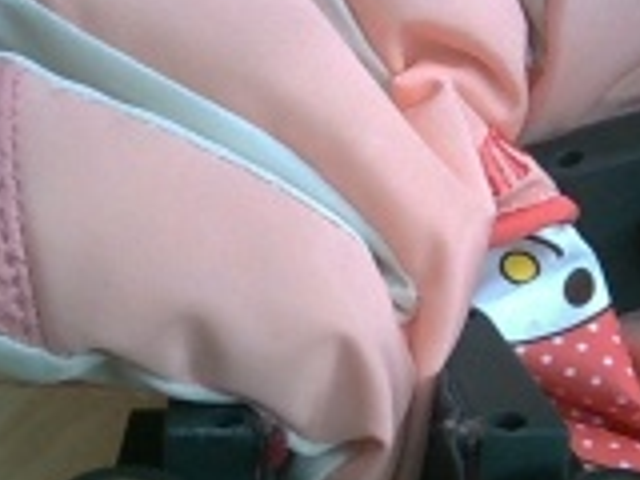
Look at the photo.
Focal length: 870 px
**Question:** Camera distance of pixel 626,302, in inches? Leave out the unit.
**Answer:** 3.7

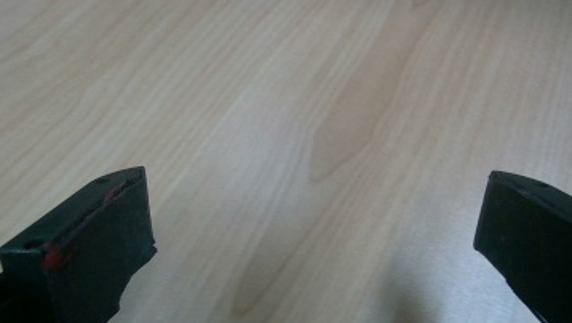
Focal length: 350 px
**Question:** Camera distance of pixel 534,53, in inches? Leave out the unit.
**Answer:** 6.9

